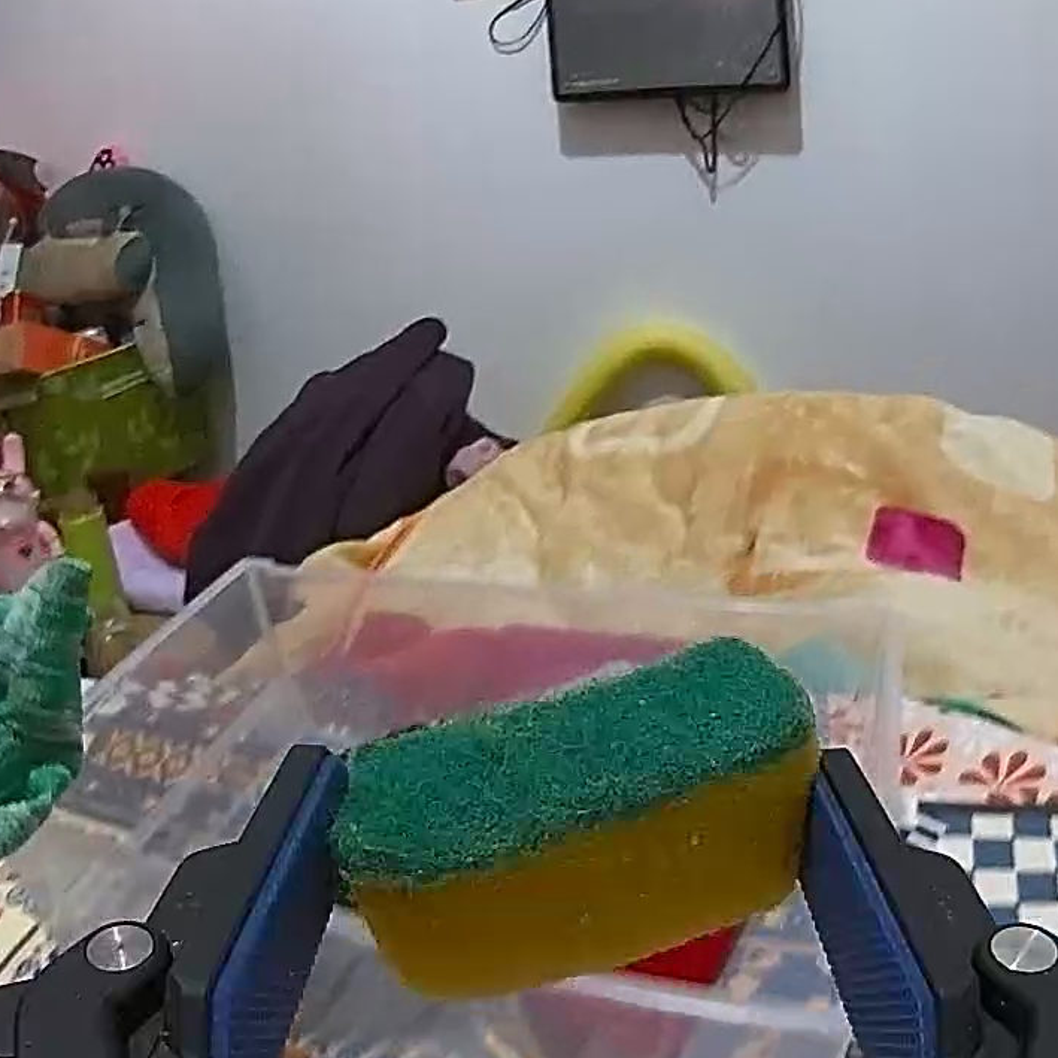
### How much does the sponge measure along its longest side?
I'd say 5.6cm.

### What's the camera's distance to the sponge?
Roughly 10.0cm.

